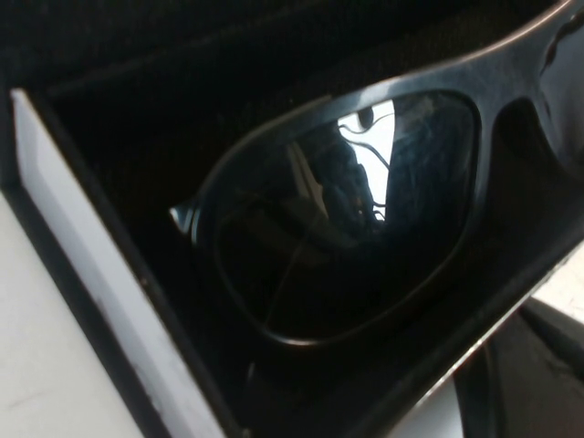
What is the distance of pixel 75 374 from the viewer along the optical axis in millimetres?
104

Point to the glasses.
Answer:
[347,228]

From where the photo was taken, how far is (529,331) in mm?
96

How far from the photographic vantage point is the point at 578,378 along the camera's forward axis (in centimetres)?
8.2

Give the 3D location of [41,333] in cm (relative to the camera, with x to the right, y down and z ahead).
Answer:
(-4.7, 2.0, 10.5)

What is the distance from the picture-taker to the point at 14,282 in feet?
0.348

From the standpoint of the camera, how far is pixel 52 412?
10.1 cm

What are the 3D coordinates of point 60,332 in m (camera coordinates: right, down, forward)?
(-0.043, 0.020, 0.106)

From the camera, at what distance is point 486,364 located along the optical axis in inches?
3.44

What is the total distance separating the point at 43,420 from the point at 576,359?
0.301 ft

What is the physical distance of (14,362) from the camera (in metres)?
0.102

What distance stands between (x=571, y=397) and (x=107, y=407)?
7.9cm

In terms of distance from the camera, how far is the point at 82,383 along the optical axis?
0.104 metres
